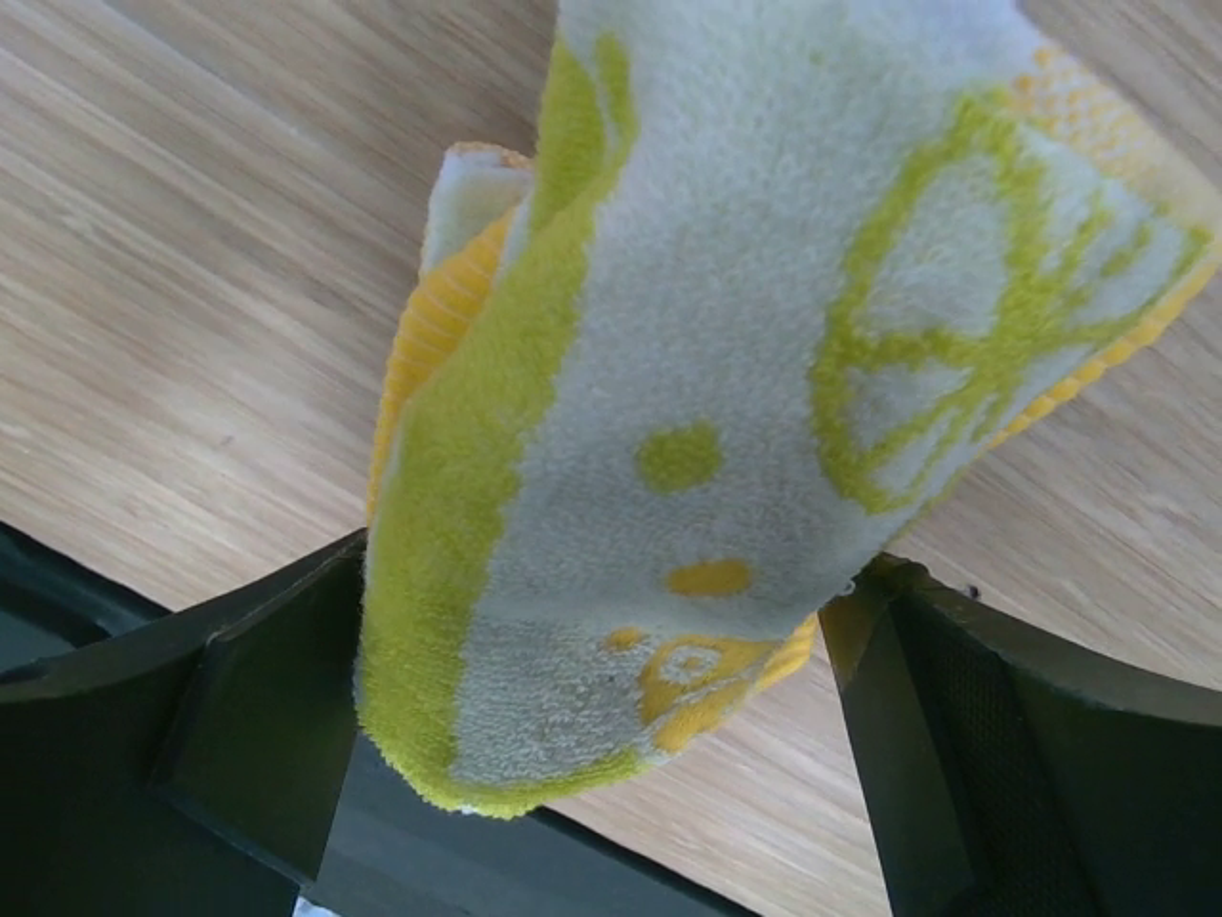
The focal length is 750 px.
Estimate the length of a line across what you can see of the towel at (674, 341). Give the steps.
Actual size ≈ 8.0 cm
Edge pixels: (495, 148), (871, 555)
Size in pixels = √((871 - 495)² + (555 - 148)²) = 554 px
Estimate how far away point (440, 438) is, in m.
0.084
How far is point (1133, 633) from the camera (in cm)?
15.1
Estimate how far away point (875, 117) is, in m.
0.060
